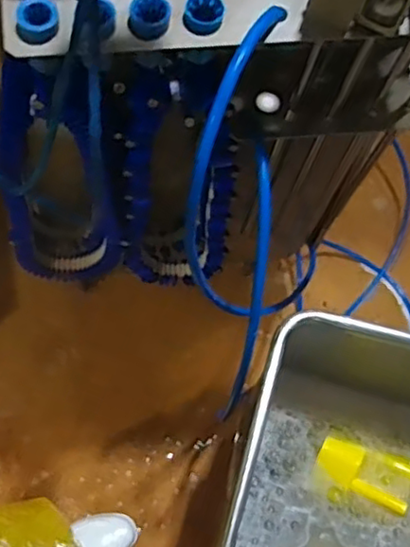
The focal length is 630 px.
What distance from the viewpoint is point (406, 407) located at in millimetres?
1222

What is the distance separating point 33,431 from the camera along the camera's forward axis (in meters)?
1.428

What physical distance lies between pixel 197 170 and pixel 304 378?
0.719 meters

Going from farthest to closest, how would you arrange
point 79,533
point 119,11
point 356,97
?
1. point 79,533
2. point 356,97
3. point 119,11

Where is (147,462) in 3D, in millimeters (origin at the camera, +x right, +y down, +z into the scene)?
(-136, 446, 1450)

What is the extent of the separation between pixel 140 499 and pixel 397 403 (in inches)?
24.26

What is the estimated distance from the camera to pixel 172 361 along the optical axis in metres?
1.512

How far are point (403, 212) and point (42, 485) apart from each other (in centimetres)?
116.7

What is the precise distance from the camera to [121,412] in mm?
1473

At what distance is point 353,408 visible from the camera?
1245 millimetres

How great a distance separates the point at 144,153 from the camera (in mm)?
799

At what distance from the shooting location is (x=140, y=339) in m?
1.525

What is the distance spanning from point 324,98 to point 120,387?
2.989 feet

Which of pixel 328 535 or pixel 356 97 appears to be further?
pixel 328 535

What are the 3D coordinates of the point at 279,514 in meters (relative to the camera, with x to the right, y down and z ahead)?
(0.129, 0.418, 1.071)

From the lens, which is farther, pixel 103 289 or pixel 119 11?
pixel 103 289

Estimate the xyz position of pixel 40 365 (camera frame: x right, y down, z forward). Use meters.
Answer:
(-0.398, 0.224, 1.491)

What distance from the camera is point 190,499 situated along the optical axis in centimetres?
142.0

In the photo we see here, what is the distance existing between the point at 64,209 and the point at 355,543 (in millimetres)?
760

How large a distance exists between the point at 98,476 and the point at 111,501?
0.206 ft

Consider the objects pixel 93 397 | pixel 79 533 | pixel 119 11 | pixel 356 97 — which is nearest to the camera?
pixel 119 11

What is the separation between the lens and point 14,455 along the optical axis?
1.398 metres
